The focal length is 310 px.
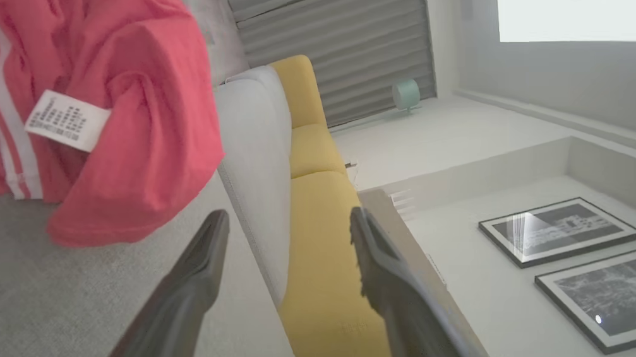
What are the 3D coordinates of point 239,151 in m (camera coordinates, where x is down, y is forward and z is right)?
(-0.064, 0.730, -0.188)

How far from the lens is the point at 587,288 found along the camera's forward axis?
1381 mm

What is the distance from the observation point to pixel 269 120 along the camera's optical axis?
1.308 metres

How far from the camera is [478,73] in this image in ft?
11.315

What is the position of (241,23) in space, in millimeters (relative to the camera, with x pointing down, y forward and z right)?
(-1709, 3375, -838)

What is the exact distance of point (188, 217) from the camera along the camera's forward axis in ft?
1.074

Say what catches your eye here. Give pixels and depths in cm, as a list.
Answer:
- crumpled red garment (71, 76): 14.4 cm

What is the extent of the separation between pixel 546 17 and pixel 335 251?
8.371ft

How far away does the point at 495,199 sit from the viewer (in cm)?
218.7

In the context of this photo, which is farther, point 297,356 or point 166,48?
point 297,356

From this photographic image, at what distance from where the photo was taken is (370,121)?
11.966 feet

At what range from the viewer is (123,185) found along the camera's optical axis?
14.5 cm

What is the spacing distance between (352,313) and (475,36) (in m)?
3.426

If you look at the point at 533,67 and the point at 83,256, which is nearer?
the point at 83,256

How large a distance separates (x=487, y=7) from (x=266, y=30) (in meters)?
2.181

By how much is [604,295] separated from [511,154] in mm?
1056

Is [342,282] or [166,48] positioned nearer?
[166,48]

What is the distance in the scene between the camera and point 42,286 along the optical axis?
15.2 cm
